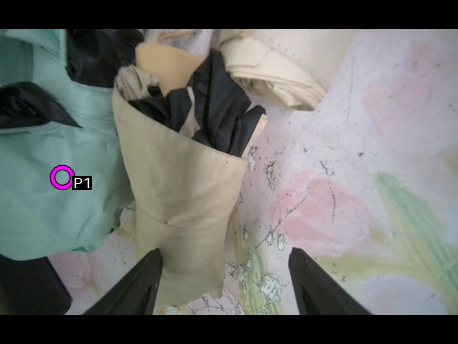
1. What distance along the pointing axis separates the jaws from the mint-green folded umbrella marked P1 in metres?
0.015 metres.
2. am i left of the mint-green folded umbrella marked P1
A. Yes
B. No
B.
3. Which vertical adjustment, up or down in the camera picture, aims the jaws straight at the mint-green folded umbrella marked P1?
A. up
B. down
A.
